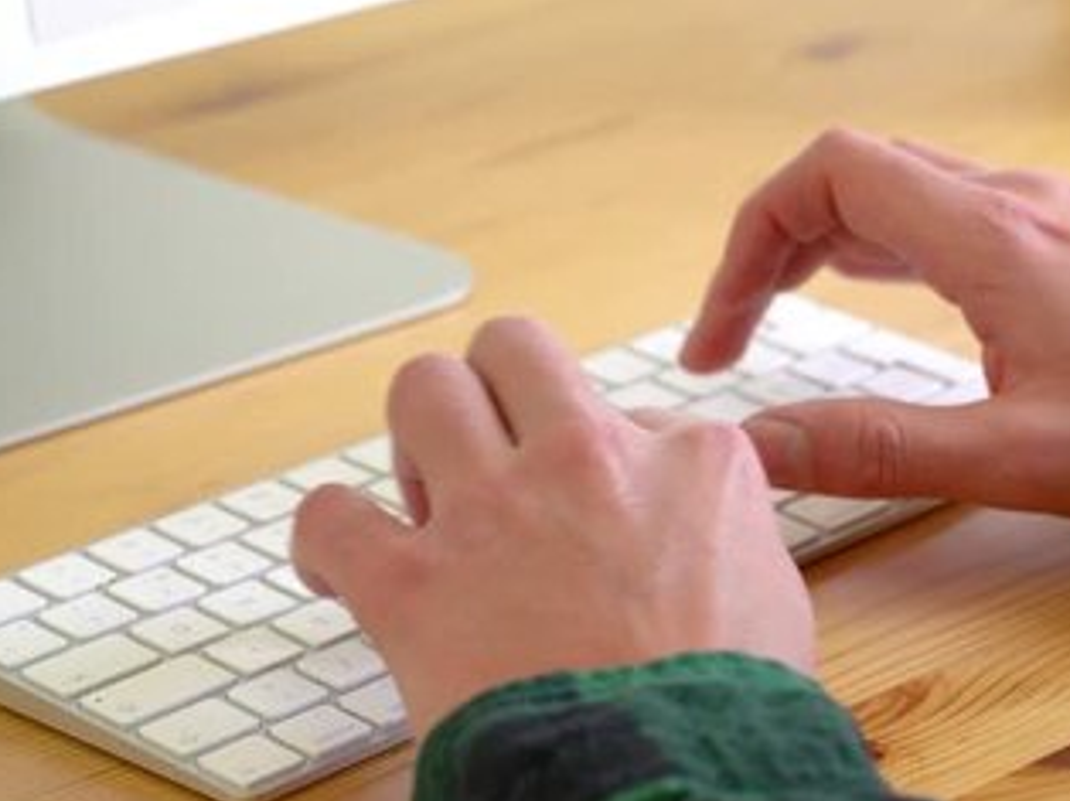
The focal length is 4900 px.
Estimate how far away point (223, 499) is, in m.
1.20
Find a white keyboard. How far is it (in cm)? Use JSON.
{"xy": [287, 652], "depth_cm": 112.8}
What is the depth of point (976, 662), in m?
1.15
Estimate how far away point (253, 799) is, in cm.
108.5
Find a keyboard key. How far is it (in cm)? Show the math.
Pixel: (158, 690)
Opposite edges: (90, 710), (230, 673)
Size in pixels = √((230 - 90)² + (710 - 673)²) = 145 px
Actual size ≈ 3.3 cm
Distance from the camera = focal length · actual size / size in pixels = 4900 · 3.3 / 145 = 111.5 cm
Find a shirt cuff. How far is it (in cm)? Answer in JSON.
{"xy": [615, 765], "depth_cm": 96.7}
